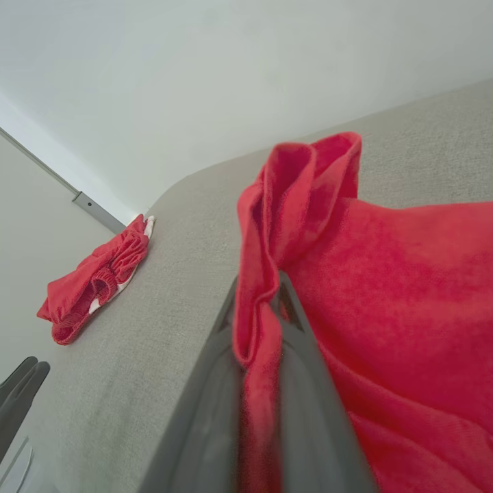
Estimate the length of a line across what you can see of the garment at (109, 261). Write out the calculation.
Physical size ≈ 22.2 cm
Opposite edges: (52, 321), (153, 217)
Size in pixels = sqrt((153 - 52)^2 + (321 - 217)^2) = 145 px
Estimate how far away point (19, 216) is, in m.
0.964
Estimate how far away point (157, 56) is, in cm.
62.2
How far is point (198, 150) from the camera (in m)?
0.785
